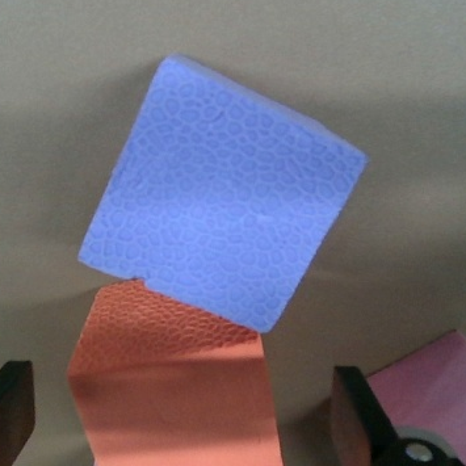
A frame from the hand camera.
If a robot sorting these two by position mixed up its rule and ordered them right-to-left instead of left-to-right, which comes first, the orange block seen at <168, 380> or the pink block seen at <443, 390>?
the pink block
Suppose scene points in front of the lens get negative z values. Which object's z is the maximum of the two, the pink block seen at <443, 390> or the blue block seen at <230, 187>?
the blue block
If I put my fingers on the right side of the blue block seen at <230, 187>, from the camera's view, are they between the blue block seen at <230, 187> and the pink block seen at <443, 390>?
yes
